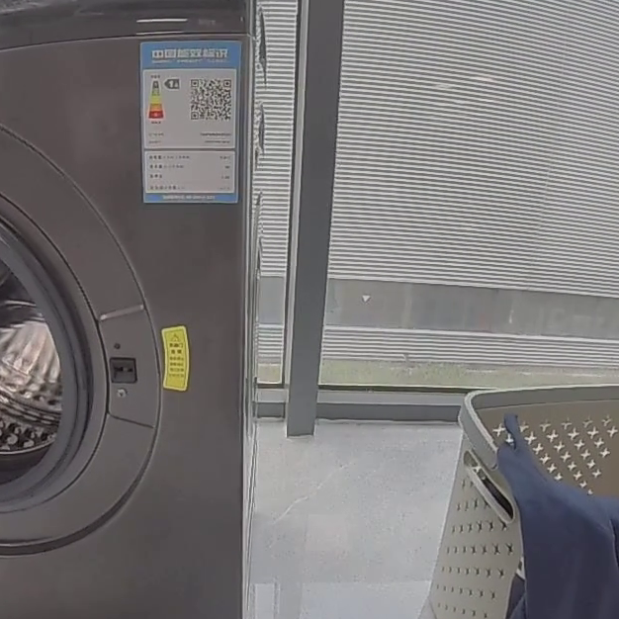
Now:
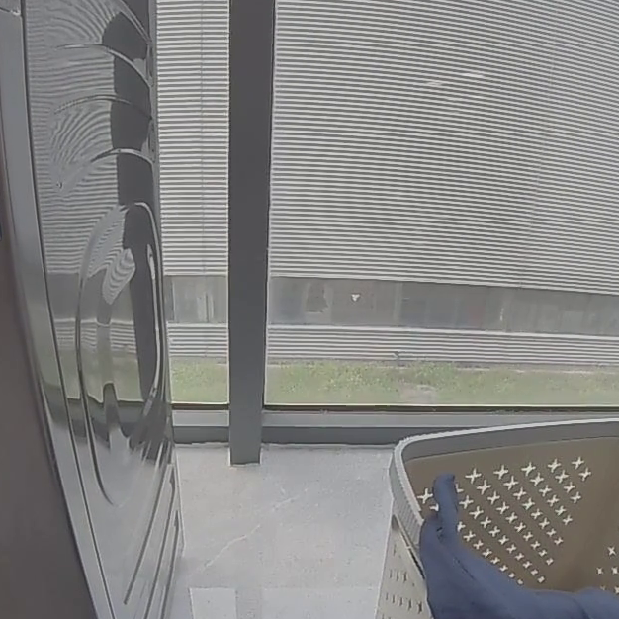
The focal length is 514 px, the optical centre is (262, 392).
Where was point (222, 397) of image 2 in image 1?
[279, 377]
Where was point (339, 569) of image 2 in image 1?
[394, 524]
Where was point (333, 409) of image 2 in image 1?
[377, 390]
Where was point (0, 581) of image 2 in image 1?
[166, 493]
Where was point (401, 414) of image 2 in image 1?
[441, 394]
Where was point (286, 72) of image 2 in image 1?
[345, 83]
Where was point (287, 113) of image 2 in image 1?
[345, 119]
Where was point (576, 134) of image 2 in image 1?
[598, 145]
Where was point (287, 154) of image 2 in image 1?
[344, 157]
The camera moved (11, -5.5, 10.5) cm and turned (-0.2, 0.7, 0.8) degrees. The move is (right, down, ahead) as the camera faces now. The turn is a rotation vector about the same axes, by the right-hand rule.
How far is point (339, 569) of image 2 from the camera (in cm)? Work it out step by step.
Same point in image 1: (394, 524)
Lens distortion: too large to triangulate
Estimated depth ≈ 82.9 cm
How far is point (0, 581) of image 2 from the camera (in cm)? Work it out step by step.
Same point in image 1: (166, 493)
Lens distortion: too large to triangulate
Estimated depth ≈ 35.9 cm
